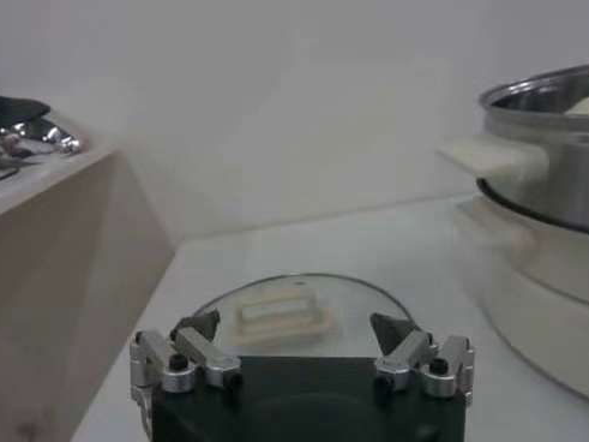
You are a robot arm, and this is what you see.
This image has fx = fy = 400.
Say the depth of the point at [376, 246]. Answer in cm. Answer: I'd say 59.0 centimetres.
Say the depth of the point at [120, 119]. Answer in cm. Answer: I'd say 66.7 centimetres.
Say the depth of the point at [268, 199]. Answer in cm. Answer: I'd say 71.7 centimetres.
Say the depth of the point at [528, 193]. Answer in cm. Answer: I'd say 28.6 centimetres.
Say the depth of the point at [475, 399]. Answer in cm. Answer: I'd say 32.9 centimetres.
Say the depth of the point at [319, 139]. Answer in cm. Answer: I'd say 67.8 centimetres.
